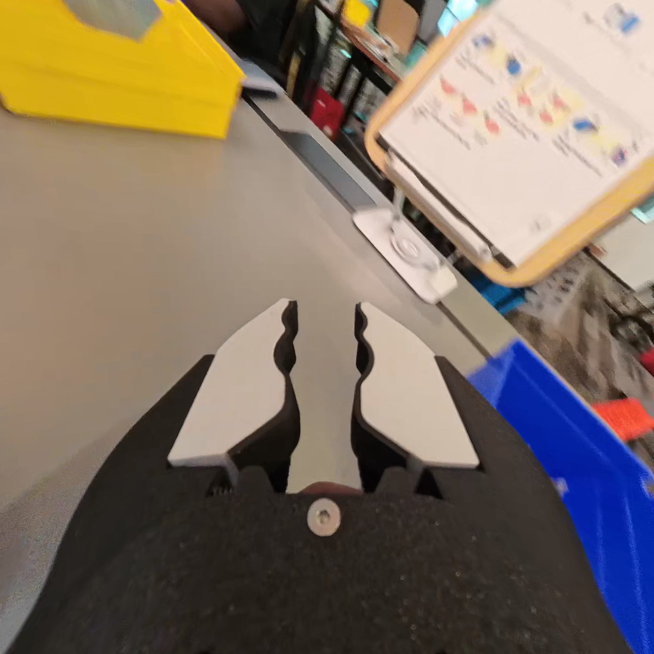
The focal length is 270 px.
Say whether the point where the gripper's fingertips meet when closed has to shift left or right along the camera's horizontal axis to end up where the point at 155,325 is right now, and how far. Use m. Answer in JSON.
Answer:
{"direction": "left", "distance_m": 0.162}

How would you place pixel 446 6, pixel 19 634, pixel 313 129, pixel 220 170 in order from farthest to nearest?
pixel 446 6, pixel 313 129, pixel 220 170, pixel 19 634

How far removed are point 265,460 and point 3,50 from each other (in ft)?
1.567

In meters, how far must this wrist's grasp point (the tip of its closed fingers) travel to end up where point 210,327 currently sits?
0.186

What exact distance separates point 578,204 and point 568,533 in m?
0.469

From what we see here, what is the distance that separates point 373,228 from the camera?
550 mm

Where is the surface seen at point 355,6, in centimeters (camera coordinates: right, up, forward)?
(23.8, 271.0, 232.1)

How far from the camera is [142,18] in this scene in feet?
1.054

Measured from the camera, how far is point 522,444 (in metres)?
0.066

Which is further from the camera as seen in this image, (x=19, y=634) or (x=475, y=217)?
(x=475, y=217)

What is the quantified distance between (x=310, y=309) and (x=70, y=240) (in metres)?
0.254

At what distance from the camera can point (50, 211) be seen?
273 mm

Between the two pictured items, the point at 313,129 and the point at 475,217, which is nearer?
the point at 475,217

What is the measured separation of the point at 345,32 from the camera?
209.5 centimetres

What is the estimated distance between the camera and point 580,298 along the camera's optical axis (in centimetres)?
342.5

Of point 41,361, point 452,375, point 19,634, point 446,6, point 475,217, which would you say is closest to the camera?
point 19,634

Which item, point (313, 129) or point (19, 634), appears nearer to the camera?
point (19, 634)

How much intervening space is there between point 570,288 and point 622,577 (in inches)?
85.08

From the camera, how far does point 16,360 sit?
20.1cm

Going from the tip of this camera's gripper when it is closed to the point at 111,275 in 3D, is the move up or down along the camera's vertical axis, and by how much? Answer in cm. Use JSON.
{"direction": "up", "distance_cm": 4.0}

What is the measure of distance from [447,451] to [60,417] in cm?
25.7

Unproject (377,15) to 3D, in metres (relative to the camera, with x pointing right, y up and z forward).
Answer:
(0.387, 2.400, 2.112)

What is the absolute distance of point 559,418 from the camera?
0.352 metres

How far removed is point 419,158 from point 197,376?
46.0cm

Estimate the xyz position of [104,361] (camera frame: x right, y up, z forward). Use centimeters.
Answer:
(-18.4, -2.8, 22.6)

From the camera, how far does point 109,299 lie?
254 millimetres

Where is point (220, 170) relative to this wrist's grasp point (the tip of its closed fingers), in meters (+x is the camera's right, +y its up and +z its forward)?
(-0.167, 0.237, 0.292)
